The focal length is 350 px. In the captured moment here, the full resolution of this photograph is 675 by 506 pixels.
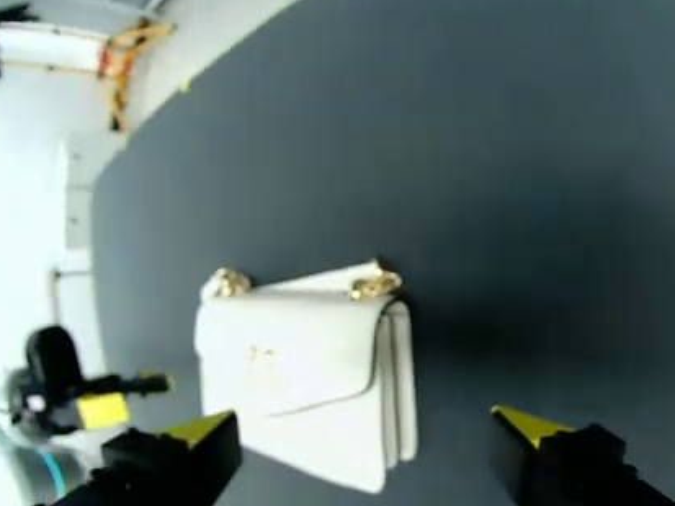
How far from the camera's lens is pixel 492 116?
0.205 m

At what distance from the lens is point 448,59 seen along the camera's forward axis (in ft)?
0.726

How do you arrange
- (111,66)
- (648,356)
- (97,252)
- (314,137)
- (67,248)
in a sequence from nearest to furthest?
1. (648,356)
2. (314,137)
3. (97,252)
4. (67,248)
5. (111,66)

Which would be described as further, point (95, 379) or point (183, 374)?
point (183, 374)

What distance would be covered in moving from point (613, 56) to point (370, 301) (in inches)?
9.62

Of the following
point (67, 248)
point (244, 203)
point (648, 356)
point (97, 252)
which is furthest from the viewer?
point (67, 248)

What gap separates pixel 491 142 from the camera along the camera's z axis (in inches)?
8.13

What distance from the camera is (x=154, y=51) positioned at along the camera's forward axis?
7.612 ft

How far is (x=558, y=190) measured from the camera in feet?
0.594

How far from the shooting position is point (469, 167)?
0.216 metres

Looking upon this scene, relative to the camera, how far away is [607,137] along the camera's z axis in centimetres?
15.9

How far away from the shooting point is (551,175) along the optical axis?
0.602 ft

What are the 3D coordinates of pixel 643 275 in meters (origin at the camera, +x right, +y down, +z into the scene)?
(0.181, 0.008, 0.147)

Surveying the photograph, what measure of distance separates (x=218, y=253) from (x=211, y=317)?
10.2 cm

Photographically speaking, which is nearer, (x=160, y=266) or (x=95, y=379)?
(x=95, y=379)

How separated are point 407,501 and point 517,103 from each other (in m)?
0.324

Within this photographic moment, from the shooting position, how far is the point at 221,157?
379 millimetres

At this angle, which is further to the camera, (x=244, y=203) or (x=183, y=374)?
(x=183, y=374)

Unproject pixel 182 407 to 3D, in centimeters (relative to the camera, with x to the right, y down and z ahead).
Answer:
(-24.7, 23.3, 46.4)

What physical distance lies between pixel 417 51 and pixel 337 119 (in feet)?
0.292

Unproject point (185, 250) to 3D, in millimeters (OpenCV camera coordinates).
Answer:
(-201, -6, 429)

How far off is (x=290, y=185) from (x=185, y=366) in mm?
310

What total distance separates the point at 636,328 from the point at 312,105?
308 millimetres
